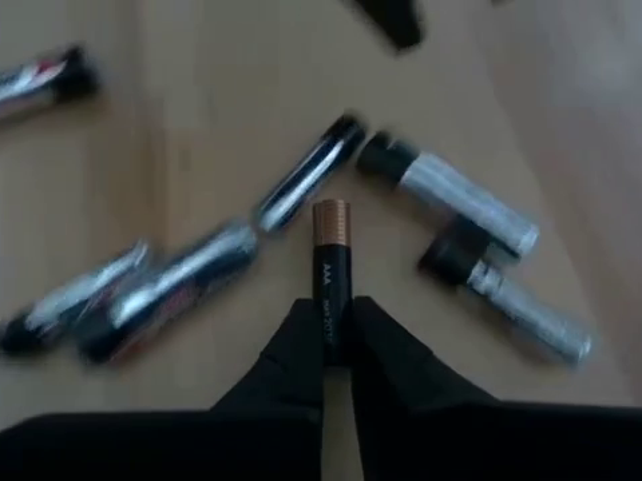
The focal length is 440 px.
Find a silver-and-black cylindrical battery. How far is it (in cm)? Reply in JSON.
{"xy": [55, 79], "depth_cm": 12.5}
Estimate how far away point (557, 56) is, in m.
0.135
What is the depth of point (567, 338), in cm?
10.2
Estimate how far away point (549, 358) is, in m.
0.103
